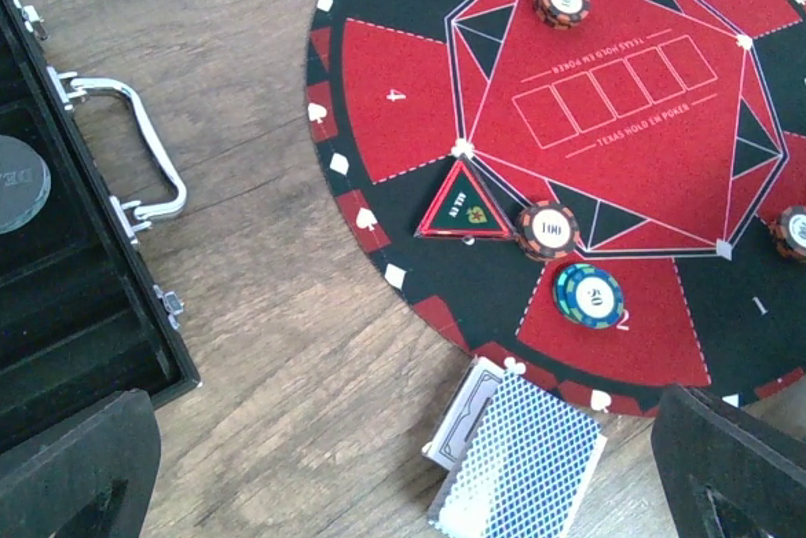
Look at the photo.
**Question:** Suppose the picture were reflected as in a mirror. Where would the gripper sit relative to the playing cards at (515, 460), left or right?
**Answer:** Right.

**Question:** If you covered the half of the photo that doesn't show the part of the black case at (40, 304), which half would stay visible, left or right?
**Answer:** Left.

